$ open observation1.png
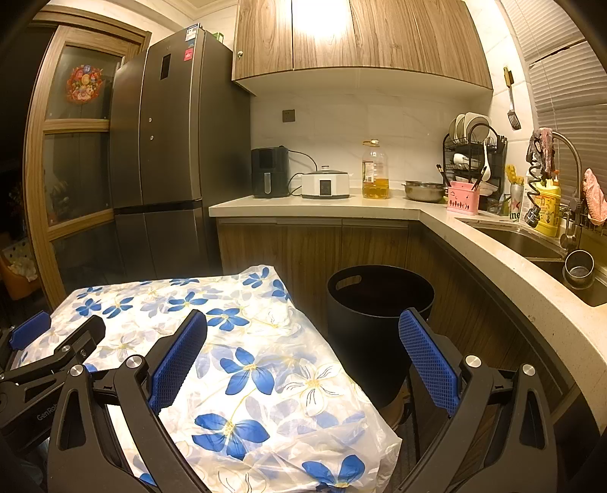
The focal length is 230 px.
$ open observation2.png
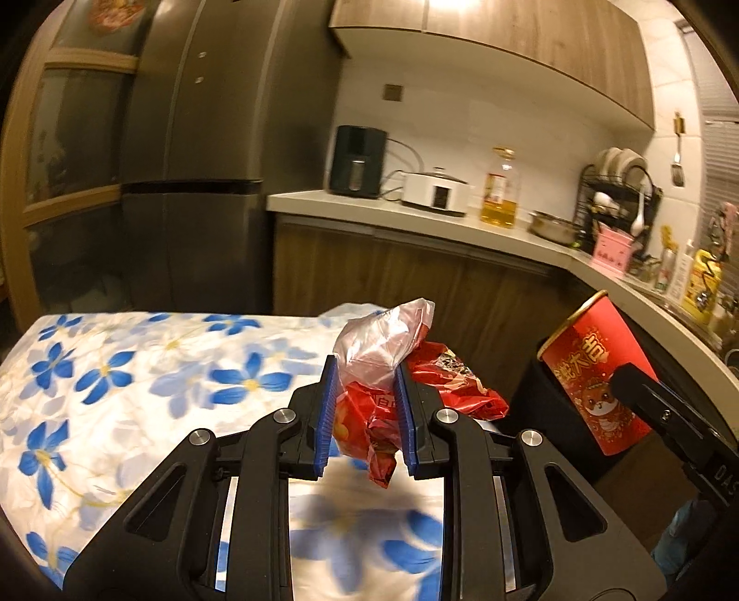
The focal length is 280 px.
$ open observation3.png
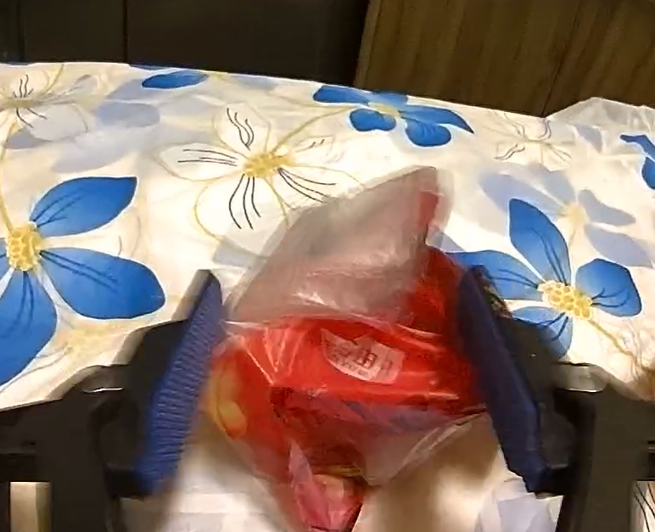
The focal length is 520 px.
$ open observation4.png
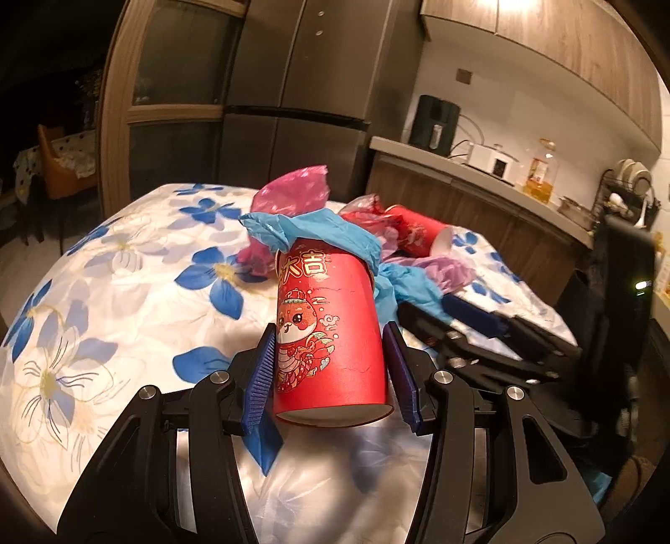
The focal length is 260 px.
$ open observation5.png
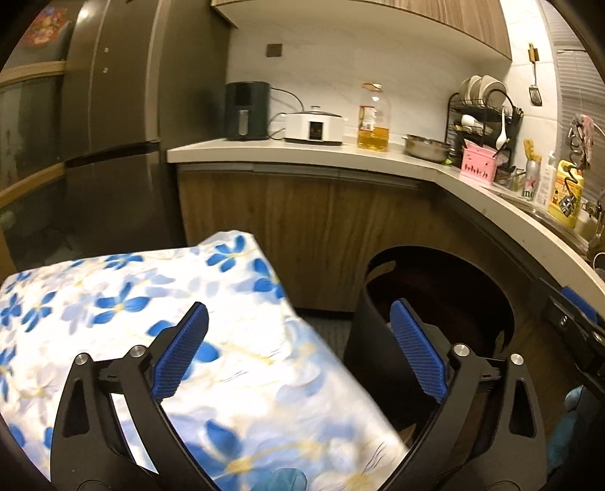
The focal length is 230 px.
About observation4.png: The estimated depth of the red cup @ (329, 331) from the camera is 3.8 inches.
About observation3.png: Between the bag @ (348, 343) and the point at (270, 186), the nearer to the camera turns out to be the bag @ (348, 343).
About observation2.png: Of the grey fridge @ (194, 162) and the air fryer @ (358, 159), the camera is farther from the air fryer.
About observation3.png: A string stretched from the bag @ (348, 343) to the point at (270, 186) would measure 5.1 inches.
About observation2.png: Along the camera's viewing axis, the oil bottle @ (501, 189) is 39.4 inches out.
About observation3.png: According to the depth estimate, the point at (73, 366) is 5.7 inches from the camera.
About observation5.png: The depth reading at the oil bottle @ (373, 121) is 36.4 inches.
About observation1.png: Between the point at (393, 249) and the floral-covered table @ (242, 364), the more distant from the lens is the point at (393, 249).
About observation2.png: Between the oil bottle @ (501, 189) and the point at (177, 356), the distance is 46.3 inches.
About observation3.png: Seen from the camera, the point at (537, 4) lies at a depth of 25.1 inches.
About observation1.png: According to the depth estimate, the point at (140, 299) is 20.2 inches from the camera.
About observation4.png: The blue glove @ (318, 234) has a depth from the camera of 4.8 inches.
